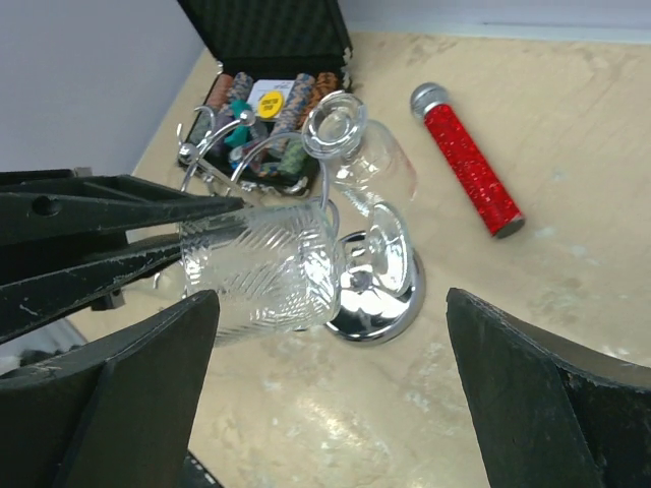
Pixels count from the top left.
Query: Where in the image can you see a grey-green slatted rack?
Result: Grey-green slatted rack not found
Query: What's the distance to the spot at 512,450 from the camera position? A rough figure will do.
Result: 9 centimetres
Query: Find the red glitter tube. Give the pixel, then the depth in centimeters.
Result: 468,158, 47 centimetres
Query: Find a rack. Give the pixel, then the depth in centimeters.
Result: 387,305, 47 centimetres
